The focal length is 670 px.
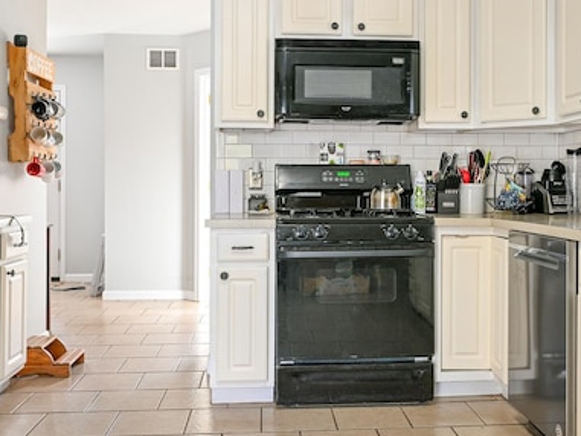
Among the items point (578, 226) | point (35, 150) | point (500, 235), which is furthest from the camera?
point (35, 150)

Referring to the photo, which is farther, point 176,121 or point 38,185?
point 176,121

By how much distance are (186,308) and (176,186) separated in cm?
124

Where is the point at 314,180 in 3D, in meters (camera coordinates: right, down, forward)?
(0.13, -0.20, 3.66)

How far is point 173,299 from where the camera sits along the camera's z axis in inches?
256

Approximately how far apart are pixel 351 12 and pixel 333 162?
2.61ft

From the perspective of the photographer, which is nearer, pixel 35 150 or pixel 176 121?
pixel 35 150

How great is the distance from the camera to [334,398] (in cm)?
316

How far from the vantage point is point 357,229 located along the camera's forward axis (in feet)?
10.3

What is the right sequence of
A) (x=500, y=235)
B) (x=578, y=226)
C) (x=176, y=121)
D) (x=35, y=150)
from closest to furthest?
(x=578, y=226) < (x=500, y=235) < (x=35, y=150) < (x=176, y=121)

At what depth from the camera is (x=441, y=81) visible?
3.53 metres

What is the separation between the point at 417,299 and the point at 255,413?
0.92 meters

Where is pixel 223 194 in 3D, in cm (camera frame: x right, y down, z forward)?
(-36, -13, 365)

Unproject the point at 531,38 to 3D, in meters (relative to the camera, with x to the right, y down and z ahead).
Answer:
(1.22, -0.90, 3.35)

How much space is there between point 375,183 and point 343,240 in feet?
2.15

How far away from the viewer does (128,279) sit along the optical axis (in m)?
6.53

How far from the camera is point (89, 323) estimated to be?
209 inches

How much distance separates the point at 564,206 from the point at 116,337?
3.11m

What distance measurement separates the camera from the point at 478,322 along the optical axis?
3.22 meters

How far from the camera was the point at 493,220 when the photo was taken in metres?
3.13

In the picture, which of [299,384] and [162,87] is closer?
[299,384]

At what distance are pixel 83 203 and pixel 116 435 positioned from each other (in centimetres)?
507

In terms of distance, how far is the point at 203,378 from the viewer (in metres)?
3.68
